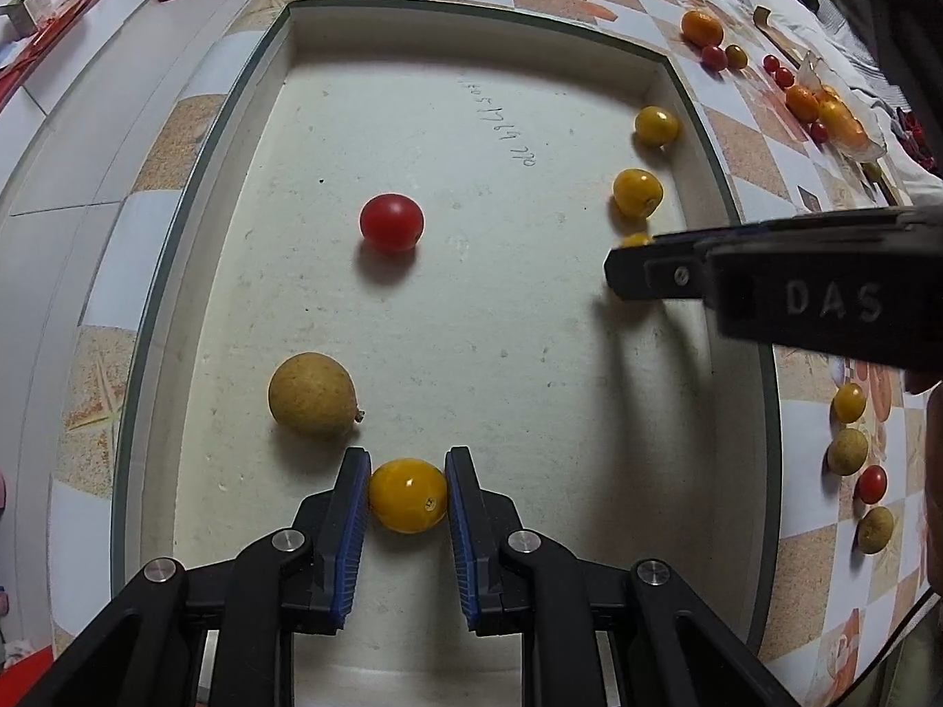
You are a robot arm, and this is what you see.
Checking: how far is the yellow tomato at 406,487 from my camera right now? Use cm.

11.0 cm

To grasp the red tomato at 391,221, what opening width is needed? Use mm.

21 mm

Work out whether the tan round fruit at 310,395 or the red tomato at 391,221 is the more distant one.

The red tomato

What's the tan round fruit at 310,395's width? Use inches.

1.0 in

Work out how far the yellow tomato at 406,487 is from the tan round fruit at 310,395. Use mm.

36 mm

